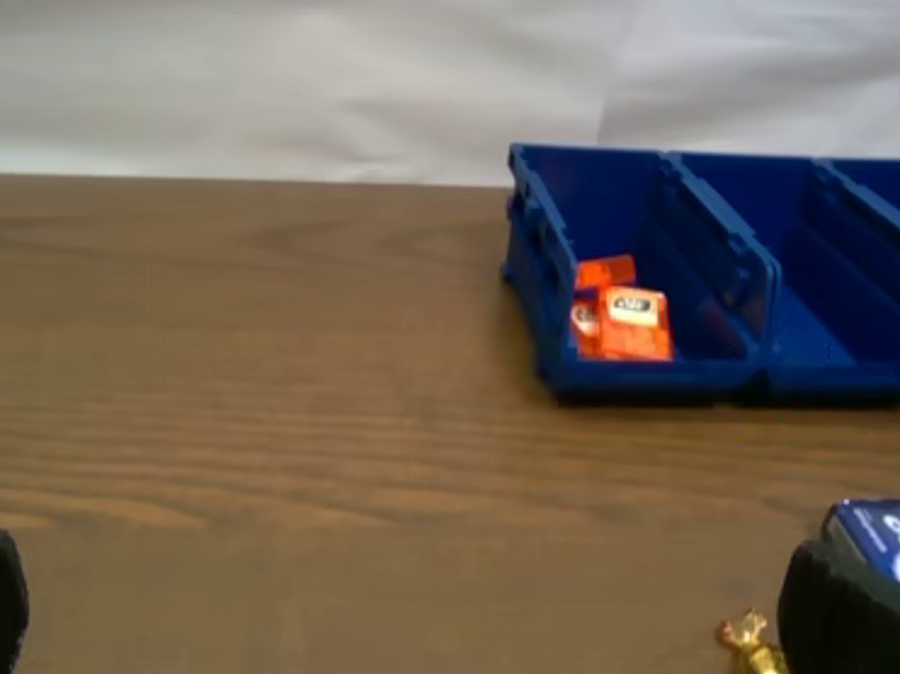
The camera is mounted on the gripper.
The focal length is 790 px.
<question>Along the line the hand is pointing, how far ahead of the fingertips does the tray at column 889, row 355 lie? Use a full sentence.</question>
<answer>In the gripper's forward direction, the gap from the tips to the tray at column 889, row 355 measures 304 mm.</answer>
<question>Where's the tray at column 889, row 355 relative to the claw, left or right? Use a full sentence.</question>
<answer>To grasp the tray at column 889, row 355, the jaws have to slide right.</answer>
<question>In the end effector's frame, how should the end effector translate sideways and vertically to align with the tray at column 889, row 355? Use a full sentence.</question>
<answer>The in-plane displacement from the gripper axis to the tray at column 889, row 355 amounts to 248 mm right and 139 mm down.</answer>
